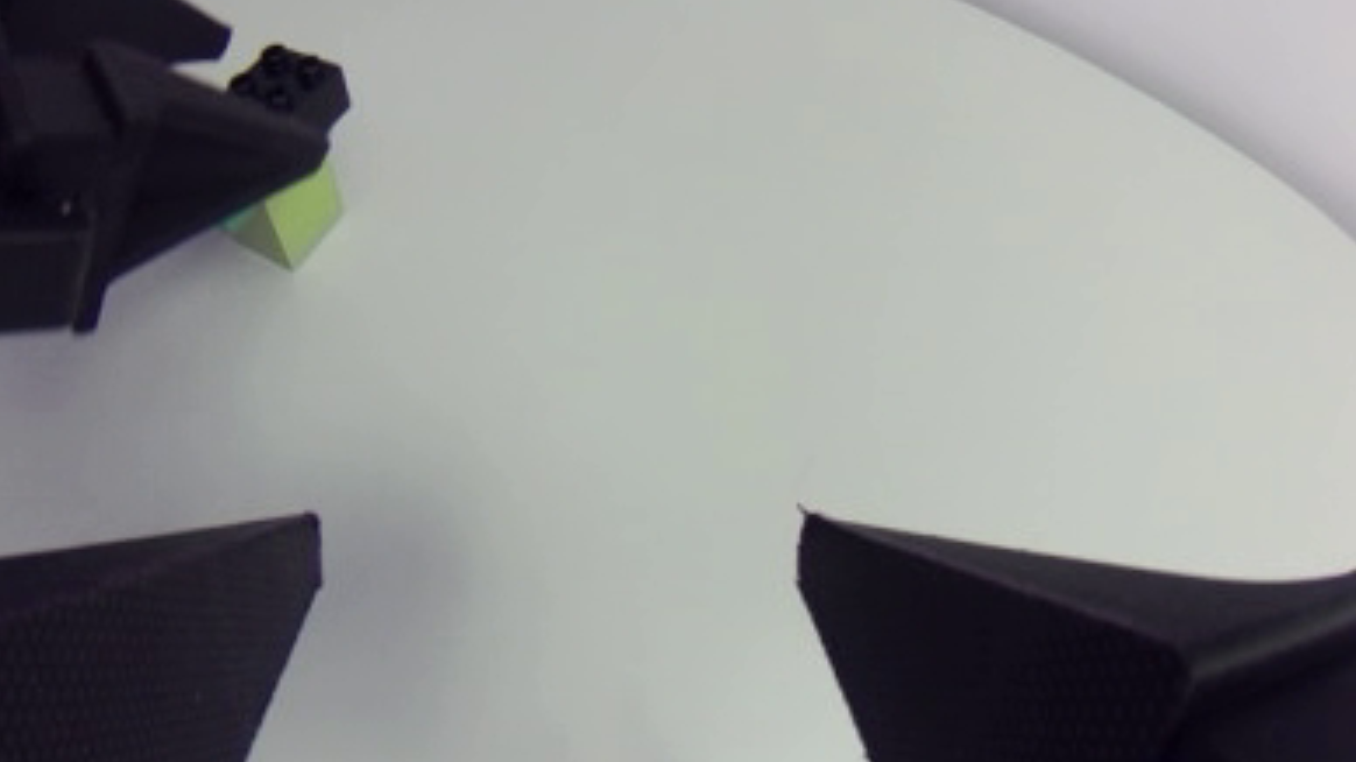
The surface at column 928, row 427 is 0.0 centimeters above the table.
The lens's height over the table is 22.4 centimeters.
